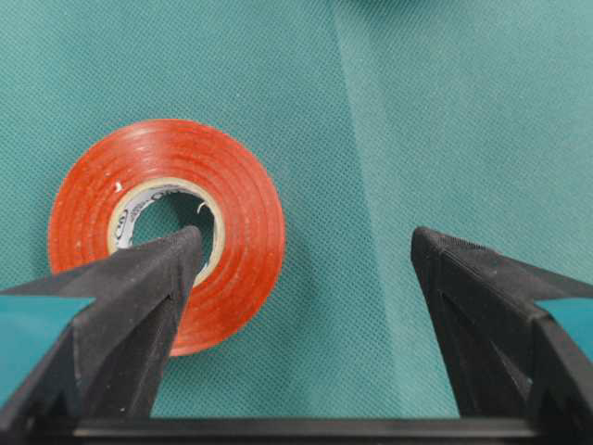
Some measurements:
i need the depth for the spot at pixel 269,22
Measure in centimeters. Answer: approx. 21.1cm
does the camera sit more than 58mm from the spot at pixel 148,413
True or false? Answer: true
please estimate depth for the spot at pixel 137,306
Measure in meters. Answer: approx. 0.125m
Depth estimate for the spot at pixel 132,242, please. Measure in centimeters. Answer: approx. 20.1cm
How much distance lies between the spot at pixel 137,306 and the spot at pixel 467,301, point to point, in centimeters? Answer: approx. 6.8cm
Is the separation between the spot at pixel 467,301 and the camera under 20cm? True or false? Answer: true
